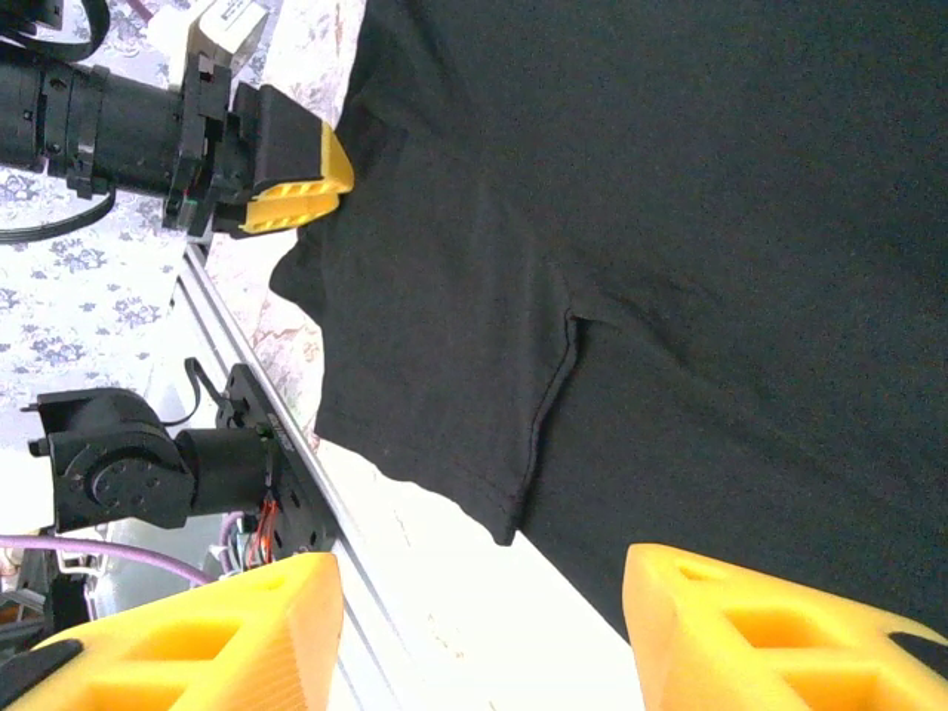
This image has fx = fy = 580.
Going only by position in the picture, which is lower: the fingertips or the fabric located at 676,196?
the fingertips
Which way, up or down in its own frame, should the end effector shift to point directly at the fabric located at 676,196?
up
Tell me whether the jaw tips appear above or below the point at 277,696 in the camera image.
above
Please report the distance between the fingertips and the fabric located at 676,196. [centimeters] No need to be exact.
approx. 18 centimetres
